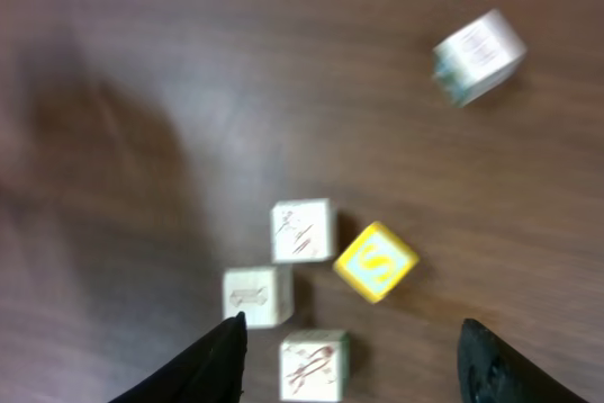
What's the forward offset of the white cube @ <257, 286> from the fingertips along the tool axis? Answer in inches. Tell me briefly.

Looking down the gripper's axis, the fingertips are behind the white cube @ <257, 286> by 3.2 in.

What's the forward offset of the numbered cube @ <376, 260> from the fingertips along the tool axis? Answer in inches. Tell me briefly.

Looking down the gripper's axis, the fingertips are behind the numbered cube @ <376, 260> by 3.3 in.

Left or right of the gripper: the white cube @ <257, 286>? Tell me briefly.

Measured against the claw, the white cube @ <257, 286> lies left.

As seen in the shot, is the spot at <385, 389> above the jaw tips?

No.

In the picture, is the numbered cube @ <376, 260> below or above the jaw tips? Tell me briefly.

The numbered cube @ <376, 260> appears above the jaw tips in the picture.

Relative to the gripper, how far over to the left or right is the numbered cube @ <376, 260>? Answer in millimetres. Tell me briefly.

Measured left/right from the fingertips, the numbered cube @ <376, 260> sits 12 mm right.

